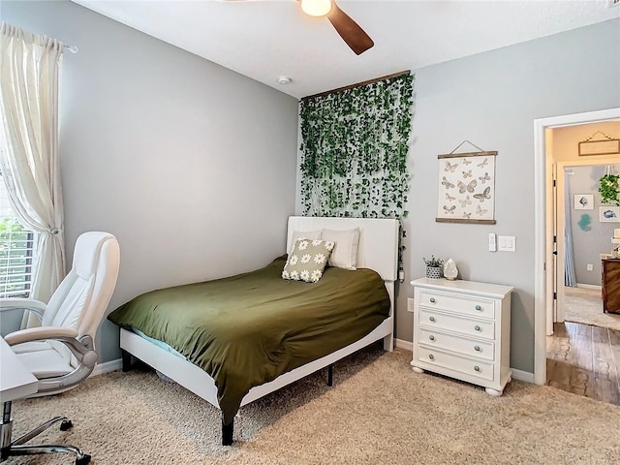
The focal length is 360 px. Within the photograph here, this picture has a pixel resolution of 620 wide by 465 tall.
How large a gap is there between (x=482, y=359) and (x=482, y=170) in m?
1.56

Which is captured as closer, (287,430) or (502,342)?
(287,430)

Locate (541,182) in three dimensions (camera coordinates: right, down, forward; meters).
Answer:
(1.80, -0.39, 2.82)

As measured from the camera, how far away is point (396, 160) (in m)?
3.60

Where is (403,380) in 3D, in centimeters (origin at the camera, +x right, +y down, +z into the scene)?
(73, 115, 281)

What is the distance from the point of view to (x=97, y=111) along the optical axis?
272 centimetres

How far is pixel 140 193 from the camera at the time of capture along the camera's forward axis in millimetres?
2971

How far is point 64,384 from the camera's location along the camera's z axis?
65.5 inches

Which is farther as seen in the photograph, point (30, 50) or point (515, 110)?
point (515, 110)

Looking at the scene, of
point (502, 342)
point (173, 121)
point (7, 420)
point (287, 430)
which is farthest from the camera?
point (173, 121)

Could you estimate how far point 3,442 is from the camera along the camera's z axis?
5.52ft

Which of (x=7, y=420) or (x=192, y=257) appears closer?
(x=7, y=420)

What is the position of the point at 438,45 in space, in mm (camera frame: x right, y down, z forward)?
(1061, -1550, 2986)

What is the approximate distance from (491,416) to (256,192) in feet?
9.44

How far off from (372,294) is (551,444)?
1.56 meters

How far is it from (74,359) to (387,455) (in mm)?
1709

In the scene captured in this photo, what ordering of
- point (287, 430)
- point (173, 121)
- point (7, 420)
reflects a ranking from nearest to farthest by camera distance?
point (7, 420)
point (287, 430)
point (173, 121)

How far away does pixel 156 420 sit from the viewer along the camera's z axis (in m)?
2.16

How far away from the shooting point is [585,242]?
6.94 metres

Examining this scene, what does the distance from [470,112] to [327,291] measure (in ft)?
6.56

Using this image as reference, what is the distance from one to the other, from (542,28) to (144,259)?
3574mm

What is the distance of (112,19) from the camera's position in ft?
9.07

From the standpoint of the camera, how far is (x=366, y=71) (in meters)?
3.53
